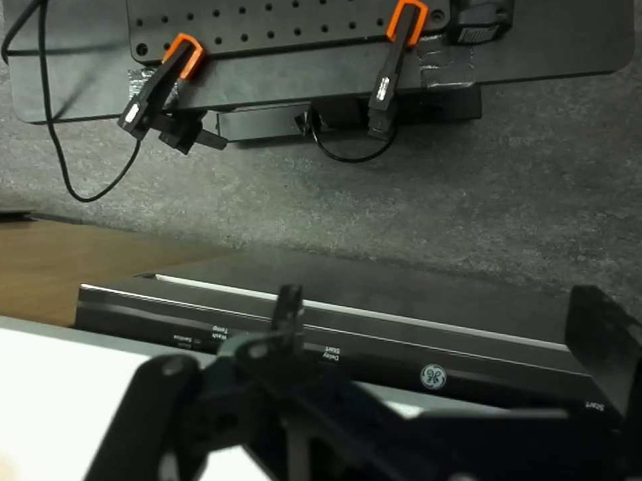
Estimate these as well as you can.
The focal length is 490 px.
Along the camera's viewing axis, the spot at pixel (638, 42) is 99.7 cm out.
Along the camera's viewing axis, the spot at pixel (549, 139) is 103.9 cm out.
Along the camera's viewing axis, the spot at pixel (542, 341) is 45.2 cm out.
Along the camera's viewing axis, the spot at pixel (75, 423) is 38.1 cm out.
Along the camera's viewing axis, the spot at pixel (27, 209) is 124.8 cm out.
